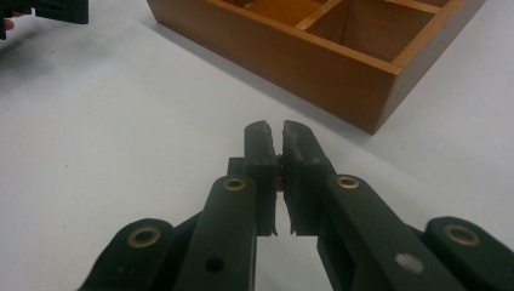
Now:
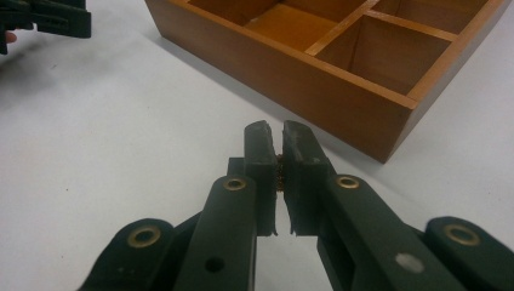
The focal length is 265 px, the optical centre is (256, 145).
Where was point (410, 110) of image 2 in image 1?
[394, 76]
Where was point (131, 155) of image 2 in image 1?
[128, 133]
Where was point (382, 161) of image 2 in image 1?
[371, 133]
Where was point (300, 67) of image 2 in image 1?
[290, 41]
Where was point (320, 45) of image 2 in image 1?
[310, 20]
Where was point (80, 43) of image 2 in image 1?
[77, 29]
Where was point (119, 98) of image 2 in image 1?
[116, 81]
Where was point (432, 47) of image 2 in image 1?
[416, 20]
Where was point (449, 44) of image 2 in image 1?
[433, 16]
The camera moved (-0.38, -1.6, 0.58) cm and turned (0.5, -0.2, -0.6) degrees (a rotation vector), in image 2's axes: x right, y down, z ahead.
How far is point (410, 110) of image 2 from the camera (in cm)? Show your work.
Match in image 1: (394, 76)
Lens distortion: small
With the camera's turn undone = (394, 76) rotated by (-0.5, 0.2, 0.6) degrees = (396, 80)
Parallax in y = 80 − 110 = -30 px
Pixels from centre = 80 − 145 = -65 px
Depth = (focal length × move down − pixels from centre × move ahead) ÷ parallax = (265 × (-1.6) − (-65) × 0.58) ÷ (-30) = (-424 − (-37.7)) ÷ (-30) = -386.3 ÷ (-30) = 12.9 cm
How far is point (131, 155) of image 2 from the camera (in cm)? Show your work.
Match in image 1: (128, 133)
Lens distortion: small
With the camera's turn undone = (128, 133) rotated by (-0.5, 0.2, 0.6) degrees = (129, 134)
Parallax in y = 134 − 155 = -21 px
Pixels from centre = 134 − 145 = -11 px
Depth = (focal length × move down − pixels from centre × move ahead) ÷ parallax = (265 × (-1.6) − (-11) × 0.58) ÷ (-21) = (-424 − (-6.38)) ÷ (-21) = -417.62 ÷ (-21) = 19.9 cm
